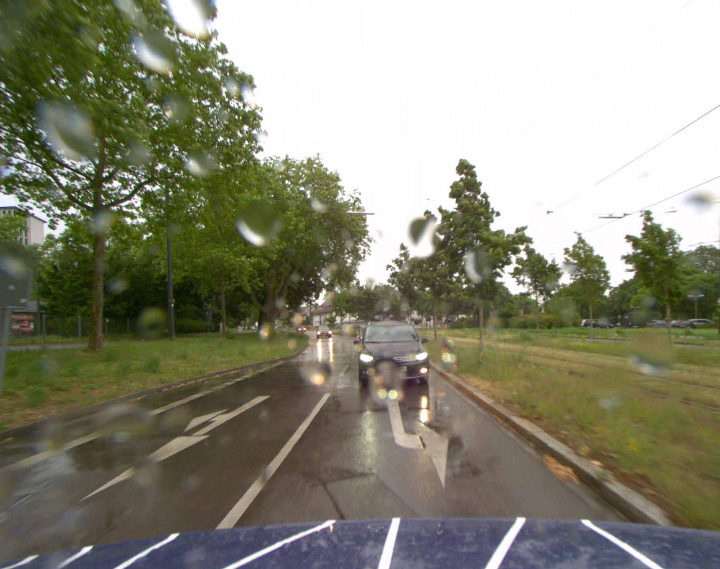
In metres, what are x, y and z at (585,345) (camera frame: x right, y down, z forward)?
(11.77, 3.10, 17.83)

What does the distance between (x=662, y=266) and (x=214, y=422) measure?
58.0 ft

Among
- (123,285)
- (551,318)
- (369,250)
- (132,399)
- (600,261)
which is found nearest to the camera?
(132,399)

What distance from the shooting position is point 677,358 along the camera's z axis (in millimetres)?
11842

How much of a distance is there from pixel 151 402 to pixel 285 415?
4370 millimetres

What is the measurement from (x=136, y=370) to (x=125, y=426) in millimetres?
5043

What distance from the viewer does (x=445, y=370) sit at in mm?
10816

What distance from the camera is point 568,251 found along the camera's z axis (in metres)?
20.5

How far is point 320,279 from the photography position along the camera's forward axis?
140 ft

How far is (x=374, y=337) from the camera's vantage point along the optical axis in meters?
10.9

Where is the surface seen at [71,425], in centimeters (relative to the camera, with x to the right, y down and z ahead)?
(-531, 265, 716)

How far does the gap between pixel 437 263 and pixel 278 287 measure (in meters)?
22.1

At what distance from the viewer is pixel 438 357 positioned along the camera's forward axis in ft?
42.1

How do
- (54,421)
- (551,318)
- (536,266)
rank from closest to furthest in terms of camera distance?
1. (54,421)
2. (536,266)
3. (551,318)

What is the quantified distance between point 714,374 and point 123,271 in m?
34.8

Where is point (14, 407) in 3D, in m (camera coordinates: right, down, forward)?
(-6.49, 2.38, 7.46)

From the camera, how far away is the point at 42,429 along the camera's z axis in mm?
6585

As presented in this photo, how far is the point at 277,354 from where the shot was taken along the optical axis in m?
19.6

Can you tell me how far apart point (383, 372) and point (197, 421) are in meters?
3.93

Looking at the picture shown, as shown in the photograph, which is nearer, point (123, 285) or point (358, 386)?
point (358, 386)

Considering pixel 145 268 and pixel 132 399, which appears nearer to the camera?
pixel 132 399

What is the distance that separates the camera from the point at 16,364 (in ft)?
37.8

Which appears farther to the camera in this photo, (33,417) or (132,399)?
(132,399)
